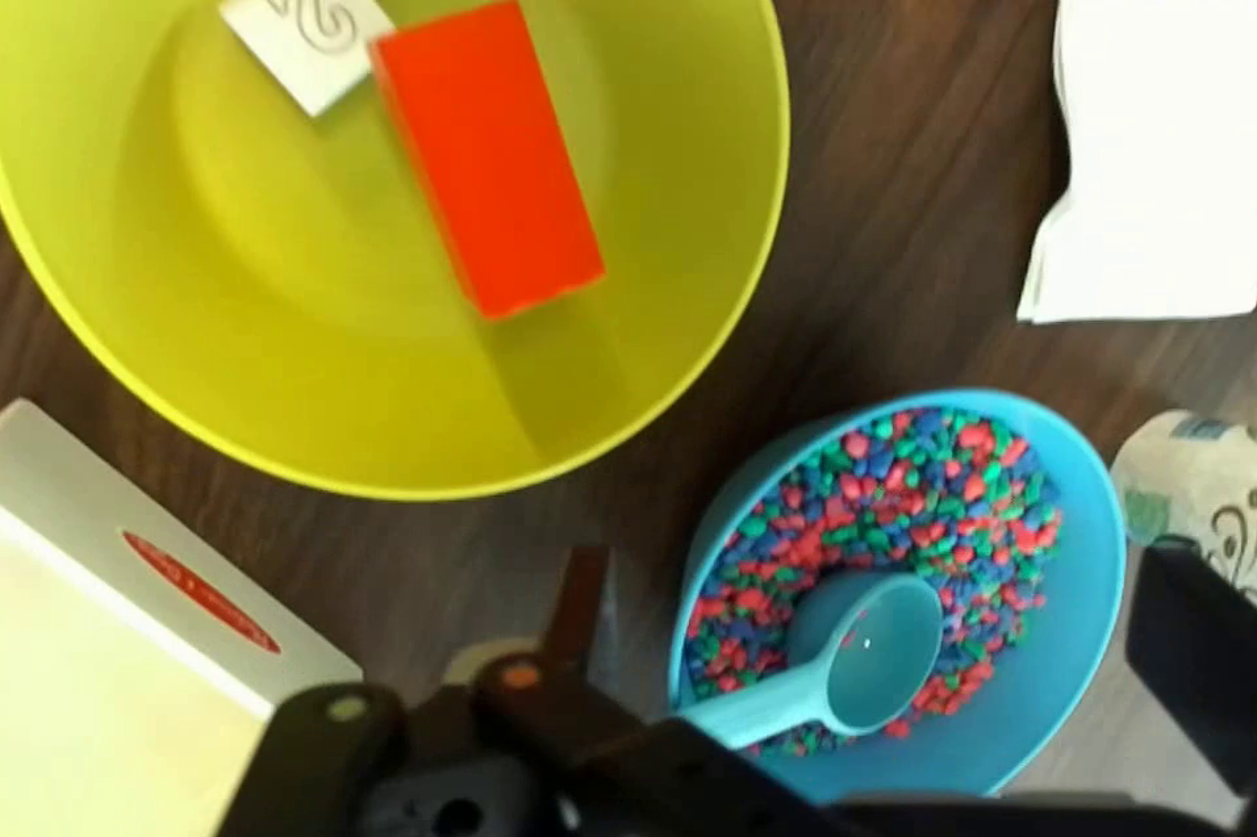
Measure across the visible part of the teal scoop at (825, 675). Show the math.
Physical span ≈ 4.9 cm
Endpoints: (788, 632), (875, 731)
Span in pixels = √((875 - 788)² + (731 - 632)²) = 132 px
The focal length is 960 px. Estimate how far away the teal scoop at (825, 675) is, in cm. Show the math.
Distance from the camera = focal length × physical span / span in pixels = 960 × 4.9 / 132 = 35.6 cm
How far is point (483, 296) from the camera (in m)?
0.207
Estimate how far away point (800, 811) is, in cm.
8.6
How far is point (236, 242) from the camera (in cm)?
26.2
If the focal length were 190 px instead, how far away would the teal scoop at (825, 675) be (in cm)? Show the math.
Distance from the camera = focal length × physical span / span in pixels = 190 × 4.9 / 132 = 7.1 cm
